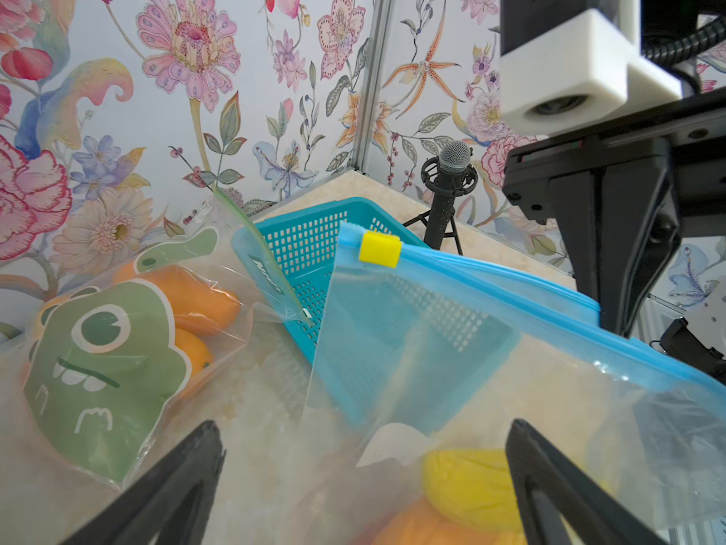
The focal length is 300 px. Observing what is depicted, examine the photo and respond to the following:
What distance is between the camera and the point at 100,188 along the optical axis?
405 millimetres

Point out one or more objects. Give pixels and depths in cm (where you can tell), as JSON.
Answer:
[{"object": "yellow slider", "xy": [380, 248]}, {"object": "teal basket", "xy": [307, 236], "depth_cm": 51.7}]

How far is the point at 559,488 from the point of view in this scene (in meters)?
0.073

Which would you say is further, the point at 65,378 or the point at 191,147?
the point at 191,147

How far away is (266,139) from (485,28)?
0.516 m

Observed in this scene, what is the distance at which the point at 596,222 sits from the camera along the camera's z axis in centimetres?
14.0

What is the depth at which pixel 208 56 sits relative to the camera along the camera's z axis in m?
0.447

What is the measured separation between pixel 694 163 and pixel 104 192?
56.6 centimetres

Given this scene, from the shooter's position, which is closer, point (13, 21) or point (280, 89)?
point (13, 21)

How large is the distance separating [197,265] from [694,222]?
0.416 m

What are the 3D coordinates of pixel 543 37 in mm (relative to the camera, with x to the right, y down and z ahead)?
(56, -68, 92)

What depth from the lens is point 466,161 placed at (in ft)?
1.619

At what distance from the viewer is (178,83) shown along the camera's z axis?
1.404 ft

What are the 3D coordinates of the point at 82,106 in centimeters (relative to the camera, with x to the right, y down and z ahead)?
(-32.5, -18.1, 35.3)

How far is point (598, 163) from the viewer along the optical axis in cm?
14.0

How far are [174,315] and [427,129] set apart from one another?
0.725 m

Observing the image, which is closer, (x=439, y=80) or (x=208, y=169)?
(x=208, y=169)

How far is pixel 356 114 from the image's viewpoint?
2.781 feet
